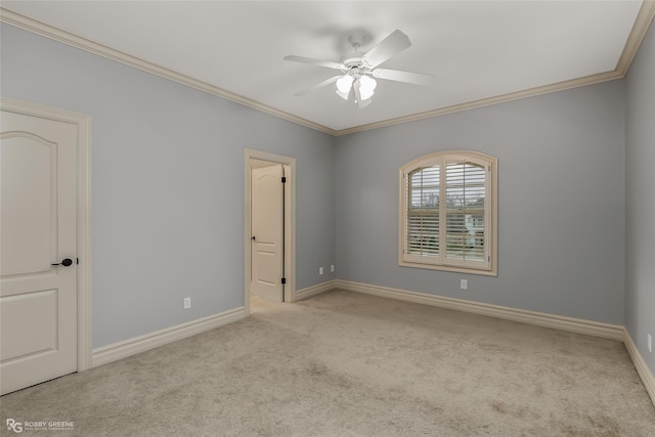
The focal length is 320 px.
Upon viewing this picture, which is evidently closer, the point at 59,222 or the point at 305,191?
the point at 59,222

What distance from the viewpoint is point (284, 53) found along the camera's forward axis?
2973mm

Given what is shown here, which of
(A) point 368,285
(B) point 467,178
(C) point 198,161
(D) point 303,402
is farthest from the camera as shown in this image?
(A) point 368,285

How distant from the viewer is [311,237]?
523cm

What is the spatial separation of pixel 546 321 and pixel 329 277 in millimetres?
3106

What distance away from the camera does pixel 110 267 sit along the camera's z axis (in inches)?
114

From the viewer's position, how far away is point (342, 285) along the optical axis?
562 cm

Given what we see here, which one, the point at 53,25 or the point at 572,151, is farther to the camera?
the point at 572,151

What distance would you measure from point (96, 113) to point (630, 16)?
4.31 m

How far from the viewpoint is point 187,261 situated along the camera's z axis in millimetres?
3520

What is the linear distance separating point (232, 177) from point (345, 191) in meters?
2.17

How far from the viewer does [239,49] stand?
114 inches

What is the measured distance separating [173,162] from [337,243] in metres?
3.08

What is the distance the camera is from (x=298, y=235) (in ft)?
16.4

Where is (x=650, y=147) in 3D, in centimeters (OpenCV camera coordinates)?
(241, -53, 242)

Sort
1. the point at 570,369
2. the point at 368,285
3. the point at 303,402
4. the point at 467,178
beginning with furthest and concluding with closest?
the point at 368,285 → the point at 467,178 → the point at 570,369 → the point at 303,402

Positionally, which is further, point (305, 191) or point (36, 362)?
point (305, 191)

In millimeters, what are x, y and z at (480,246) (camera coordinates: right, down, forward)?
(2005, 362, 4250)

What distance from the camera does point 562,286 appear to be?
3.70 meters

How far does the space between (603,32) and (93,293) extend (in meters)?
4.74

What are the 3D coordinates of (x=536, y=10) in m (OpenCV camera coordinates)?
(1.51, -1.50, 2.34)

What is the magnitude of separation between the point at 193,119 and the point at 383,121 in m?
2.79

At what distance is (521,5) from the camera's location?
2285 millimetres
